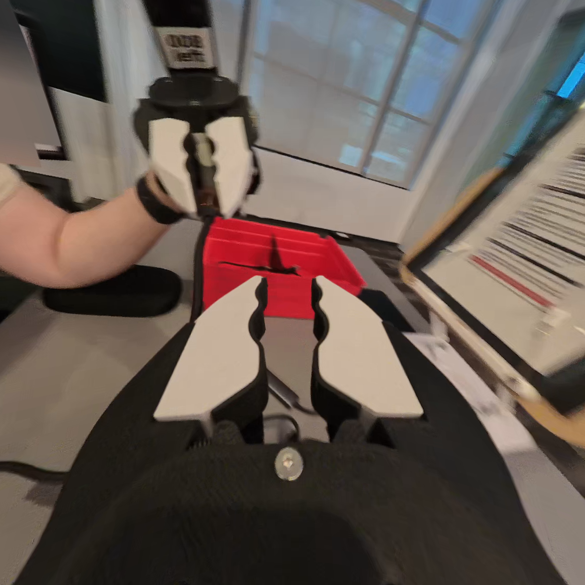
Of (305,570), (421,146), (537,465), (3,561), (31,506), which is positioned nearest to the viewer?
(305,570)

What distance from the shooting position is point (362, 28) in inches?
88.57

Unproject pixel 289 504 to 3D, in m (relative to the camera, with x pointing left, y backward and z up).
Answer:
(0.000, -0.045, -0.038)

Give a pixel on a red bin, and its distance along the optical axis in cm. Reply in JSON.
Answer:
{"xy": [335, 262], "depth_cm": 55.8}

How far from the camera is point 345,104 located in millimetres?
2564

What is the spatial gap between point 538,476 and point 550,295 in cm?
25.9

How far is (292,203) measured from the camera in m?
2.977

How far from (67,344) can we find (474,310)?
54.2cm

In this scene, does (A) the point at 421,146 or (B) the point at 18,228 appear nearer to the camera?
(B) the point at 18,228

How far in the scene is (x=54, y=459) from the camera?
0.740 feet

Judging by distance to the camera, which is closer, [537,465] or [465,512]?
[465,512]

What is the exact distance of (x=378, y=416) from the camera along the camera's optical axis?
2.48 inches

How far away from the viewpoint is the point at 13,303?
1.344 ft

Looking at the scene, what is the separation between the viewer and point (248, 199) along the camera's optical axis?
2813mm

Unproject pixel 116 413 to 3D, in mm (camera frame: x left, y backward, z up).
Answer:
(45, -63, -31)

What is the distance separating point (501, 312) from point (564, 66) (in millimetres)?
4558

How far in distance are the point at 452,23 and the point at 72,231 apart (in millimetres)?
3707

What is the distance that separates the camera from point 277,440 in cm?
28.8
